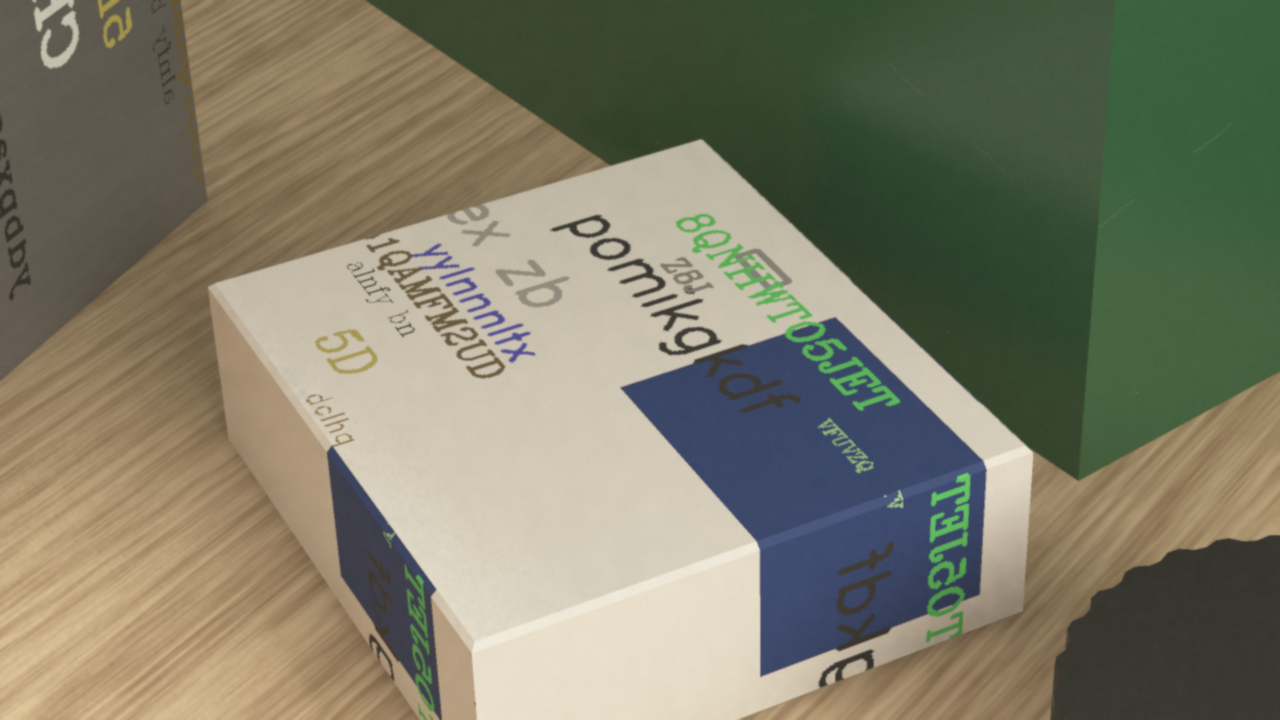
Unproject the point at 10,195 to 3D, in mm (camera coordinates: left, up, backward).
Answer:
(89, 23, -408)

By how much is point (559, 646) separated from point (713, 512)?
26 millimetres

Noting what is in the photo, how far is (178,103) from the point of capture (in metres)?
0.44

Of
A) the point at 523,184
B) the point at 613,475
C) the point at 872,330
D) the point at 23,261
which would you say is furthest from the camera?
the point at 523,184

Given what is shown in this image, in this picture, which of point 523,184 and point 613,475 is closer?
point 613,475

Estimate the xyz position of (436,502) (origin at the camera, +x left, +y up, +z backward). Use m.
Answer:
(0.025, -0.017, -0.349)

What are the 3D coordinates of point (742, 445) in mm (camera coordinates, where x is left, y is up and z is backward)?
(-13, -11, -356)

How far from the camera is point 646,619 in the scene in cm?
33.8

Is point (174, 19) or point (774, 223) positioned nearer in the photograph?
point (774, 223)

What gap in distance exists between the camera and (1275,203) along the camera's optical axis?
0.39 metres

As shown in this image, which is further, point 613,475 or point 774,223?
point 774,223

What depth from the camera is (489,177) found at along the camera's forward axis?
0.46 metres

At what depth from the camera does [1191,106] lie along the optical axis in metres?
0.37

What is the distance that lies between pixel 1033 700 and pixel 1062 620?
0.02 metres

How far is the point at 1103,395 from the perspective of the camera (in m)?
0.39

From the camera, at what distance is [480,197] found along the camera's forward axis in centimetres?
45.5

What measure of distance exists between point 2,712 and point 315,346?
0.200ft

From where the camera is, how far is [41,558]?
0.39 m

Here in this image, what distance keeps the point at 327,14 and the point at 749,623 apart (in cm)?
19.5

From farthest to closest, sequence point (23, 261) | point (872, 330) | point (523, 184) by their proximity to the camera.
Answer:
point (523, 184) → point (23, 261) → point (872, 330)

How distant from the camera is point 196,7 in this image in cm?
50.9

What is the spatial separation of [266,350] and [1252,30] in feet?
0.44
